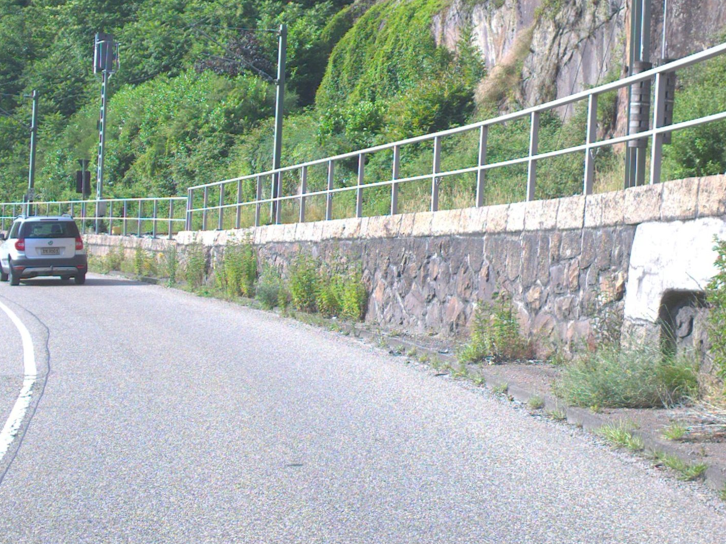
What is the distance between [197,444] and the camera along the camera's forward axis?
486 inches

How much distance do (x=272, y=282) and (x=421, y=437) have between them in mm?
16481

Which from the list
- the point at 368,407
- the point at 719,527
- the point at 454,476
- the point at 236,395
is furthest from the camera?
the point at 236,395

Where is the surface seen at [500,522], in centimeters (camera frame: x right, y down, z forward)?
(71, 129, 910)

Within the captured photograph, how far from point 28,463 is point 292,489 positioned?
83.3 inches

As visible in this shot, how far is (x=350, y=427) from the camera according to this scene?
1338 cm

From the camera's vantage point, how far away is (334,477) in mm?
10758

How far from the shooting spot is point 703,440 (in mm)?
11329

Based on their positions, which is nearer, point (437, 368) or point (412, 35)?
point (437, 368)

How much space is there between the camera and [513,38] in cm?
6293

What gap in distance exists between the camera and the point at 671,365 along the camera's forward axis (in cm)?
1353

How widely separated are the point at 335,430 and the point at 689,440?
307cm

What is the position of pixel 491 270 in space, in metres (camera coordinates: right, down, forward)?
(1.51, -0.02, 20.56)

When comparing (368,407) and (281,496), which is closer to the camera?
(281,496)

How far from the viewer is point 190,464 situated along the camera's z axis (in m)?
11.4

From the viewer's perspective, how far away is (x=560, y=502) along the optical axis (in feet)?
31.7

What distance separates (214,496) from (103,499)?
2.07ft

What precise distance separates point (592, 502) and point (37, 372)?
9776 millimetres

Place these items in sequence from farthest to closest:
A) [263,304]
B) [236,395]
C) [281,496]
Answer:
[263,304] > [236,395] > [281,496]

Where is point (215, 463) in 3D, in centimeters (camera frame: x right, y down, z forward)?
(-96, 124, 1141)

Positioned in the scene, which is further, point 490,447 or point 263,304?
point 263,304

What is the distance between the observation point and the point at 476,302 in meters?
20.9

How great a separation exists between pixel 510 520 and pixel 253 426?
178 inches
